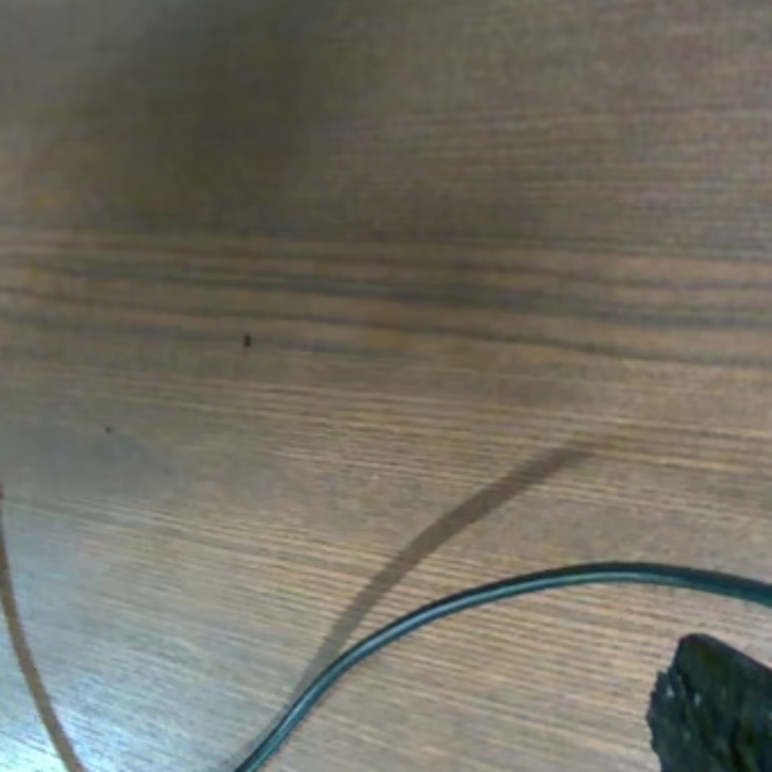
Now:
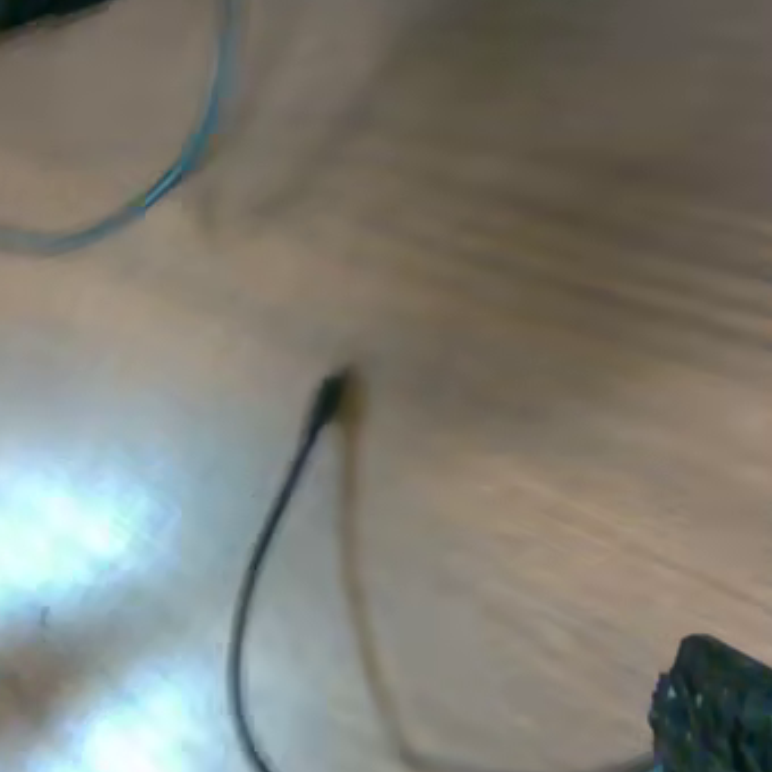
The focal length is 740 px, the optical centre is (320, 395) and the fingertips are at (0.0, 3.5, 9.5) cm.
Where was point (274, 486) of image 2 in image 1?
out of view
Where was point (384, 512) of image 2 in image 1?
[32, 577]
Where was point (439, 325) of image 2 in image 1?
[44, 391]
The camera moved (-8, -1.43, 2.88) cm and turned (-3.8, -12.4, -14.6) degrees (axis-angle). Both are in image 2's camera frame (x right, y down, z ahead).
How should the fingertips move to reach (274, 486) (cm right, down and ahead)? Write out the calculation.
In image 1: out of view, so can't triangulate
Depth: about 29.5 cm
Right of the camera = (x - centre x) * depth / focal length = (274 - 320) * 29.5 / 740 = -1.8 cm
Down from the camera = (y - centre y) * depth / focal length = (486 - 395) * 29.5 / 740 = 3.6 cm
Offset = (right, down, depth) - fingertips = (-1.8, 3.6, 29.5) - (0.0, 3.5, 9.5) = (-1.8, 0.1, 20.0) cm
If I closed now, would that point be between the fingertips? no
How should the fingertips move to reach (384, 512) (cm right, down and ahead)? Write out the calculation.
In image 1: (32, 577)
Lens distortion: small
Without the rotation = (32, 577) rotated by (3.8, 12.4, 14.6) degrees = (178, 464)
Shift in x = 178 - 384 = -206 px
Pixels from centre = 178 - 320 = -142 px
Depth = (focal length * move right - pixels from centre * move ahead) / shift = (740 * (-8) - (-142) * 2.88) / (-206) = (-5920 - (-408.96)) / (-206) = -5511.04 / (-206) = 26.8 cm
Right of the camera = (x - centre x) * depth / focal length = (384 - 320) * 26.8 / 740 = 2.3 cm
Down from the camera = (y - centre y) * depth / focal length = (512 - 395) * 26.8 / 740 = 4.2 cm
Offset = (right, down, depth) - fingertips = (2.3, 4.2, 26.8) - (0.0, 3.5, 9.5) = (2.3, 0.7, 17.3) cm
If I closed now, would that point be between the fingertips? no
